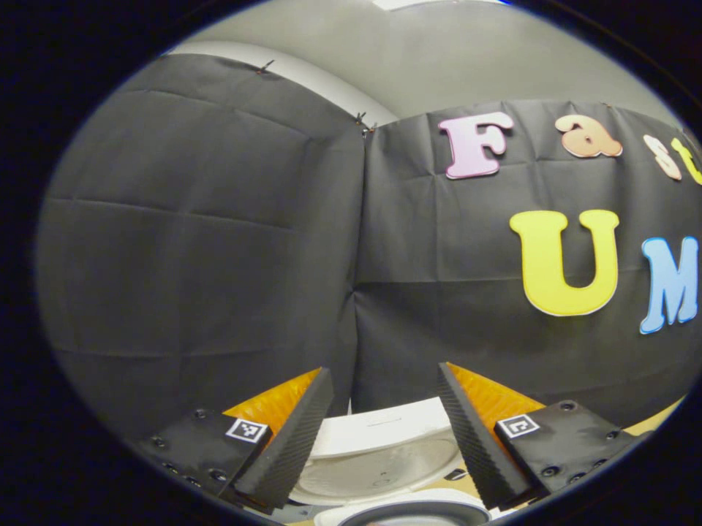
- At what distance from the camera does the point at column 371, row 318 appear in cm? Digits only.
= 77.2
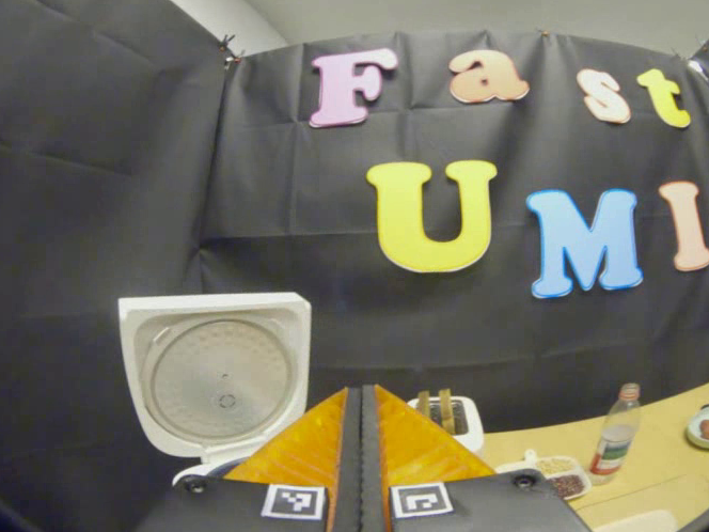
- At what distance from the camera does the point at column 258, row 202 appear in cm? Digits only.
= 98.6
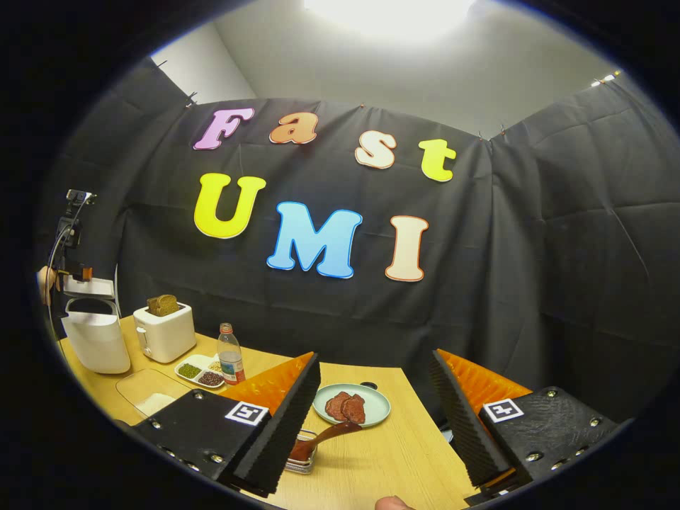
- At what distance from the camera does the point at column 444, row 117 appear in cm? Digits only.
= 131.4
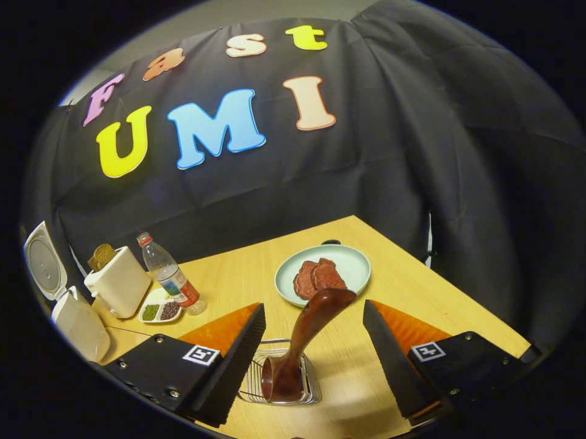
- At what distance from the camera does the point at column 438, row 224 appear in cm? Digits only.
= 55.9
